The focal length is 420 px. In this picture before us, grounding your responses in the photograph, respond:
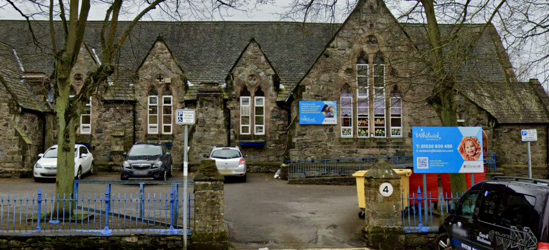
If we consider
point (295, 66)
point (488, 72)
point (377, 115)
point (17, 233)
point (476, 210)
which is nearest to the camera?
point (476, 210)

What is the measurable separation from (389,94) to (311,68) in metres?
4.05

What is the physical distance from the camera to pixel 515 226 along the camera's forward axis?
223 inches

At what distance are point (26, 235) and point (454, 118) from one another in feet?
34.2

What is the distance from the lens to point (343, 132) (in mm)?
20641

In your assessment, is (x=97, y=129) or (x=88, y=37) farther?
(x=88, y=37)

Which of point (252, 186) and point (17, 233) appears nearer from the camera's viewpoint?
point (17, 233)

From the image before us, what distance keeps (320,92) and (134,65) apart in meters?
10.7

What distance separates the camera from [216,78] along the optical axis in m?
24.1

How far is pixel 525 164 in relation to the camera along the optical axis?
74.0 ft

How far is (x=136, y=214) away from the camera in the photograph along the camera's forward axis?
8453 mm

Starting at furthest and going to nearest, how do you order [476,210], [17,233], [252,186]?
[252,186], [17,233], [476,210]

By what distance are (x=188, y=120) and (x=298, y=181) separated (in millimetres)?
10239

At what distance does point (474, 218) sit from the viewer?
6633 millimetres

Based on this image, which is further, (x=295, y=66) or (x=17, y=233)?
(x=295, y=66)

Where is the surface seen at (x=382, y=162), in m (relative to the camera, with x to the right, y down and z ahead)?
(2.33, 0.80, 8.98)

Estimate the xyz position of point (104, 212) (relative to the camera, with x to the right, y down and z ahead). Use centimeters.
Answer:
(-415, 213, 1017)

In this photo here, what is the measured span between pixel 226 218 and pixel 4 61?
58.2ft

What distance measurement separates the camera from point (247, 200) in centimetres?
1355

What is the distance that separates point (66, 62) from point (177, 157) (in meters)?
13.3

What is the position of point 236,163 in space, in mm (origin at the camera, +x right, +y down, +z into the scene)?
(-1620, 1655, 17938)

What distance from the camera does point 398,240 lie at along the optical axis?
8656 mm

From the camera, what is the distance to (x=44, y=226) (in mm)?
8469
